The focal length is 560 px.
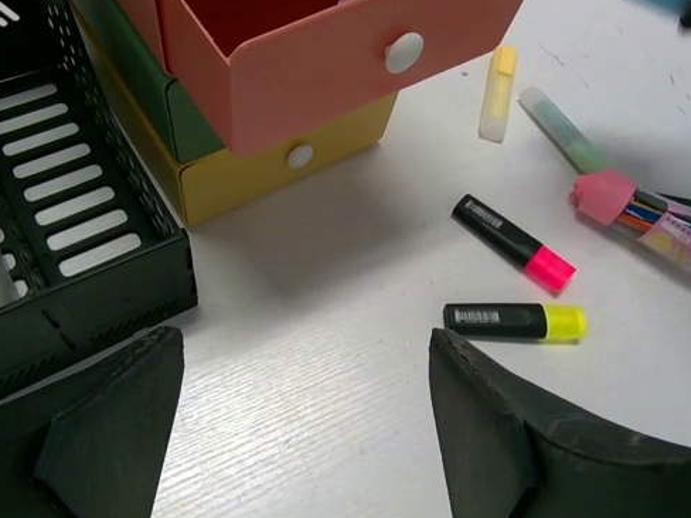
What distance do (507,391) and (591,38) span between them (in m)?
0.626

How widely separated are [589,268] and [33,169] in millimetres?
448

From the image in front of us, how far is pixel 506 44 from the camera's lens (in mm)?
586

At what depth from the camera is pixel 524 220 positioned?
0.475 m

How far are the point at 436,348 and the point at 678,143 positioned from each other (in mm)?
533

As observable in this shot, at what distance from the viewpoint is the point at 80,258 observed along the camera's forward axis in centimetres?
38.9

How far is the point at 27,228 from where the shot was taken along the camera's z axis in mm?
390

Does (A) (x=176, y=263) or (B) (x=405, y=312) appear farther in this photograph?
(B) (x=405, y=312)

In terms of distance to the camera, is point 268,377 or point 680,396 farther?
point 680,396

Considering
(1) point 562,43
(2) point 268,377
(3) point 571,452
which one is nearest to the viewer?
(3) point 571,452

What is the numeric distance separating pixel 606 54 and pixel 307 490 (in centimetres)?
54.2

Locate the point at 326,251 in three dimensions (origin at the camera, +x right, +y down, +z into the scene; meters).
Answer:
(-0.015, -0.006, 0.428)

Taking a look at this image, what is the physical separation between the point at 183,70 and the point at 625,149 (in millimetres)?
438

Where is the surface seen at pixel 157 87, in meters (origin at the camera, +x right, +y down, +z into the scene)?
(-0.102, -0.093, 0.301)

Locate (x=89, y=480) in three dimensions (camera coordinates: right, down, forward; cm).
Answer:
(-4.3, 3.7, 9.0)

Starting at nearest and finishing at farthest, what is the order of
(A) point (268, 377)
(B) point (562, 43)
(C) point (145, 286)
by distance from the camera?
(C) point (145, 286) → (A) point (268, 377) → (B) point (562, 43)

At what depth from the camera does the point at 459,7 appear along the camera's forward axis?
0.280m

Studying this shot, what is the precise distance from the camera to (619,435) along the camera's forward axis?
0.256 ft

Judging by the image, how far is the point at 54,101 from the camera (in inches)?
17.62

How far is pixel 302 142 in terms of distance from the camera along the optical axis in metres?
0.410

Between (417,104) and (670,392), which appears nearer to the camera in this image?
(670,392)

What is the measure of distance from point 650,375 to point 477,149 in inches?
9.17

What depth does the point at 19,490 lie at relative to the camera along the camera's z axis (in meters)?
0.069
